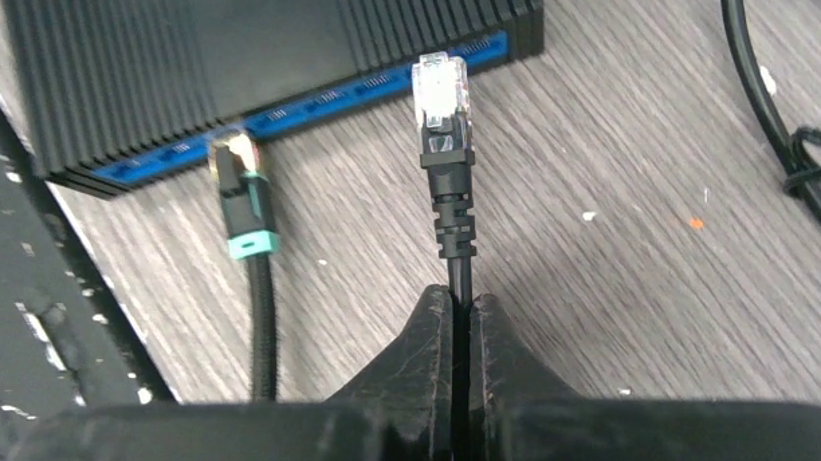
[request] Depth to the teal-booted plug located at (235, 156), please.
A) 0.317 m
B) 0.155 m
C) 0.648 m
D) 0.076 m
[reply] B
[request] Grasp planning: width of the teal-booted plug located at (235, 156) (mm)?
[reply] 13 mm
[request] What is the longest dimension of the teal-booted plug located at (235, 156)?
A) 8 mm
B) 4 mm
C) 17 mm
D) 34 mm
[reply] D
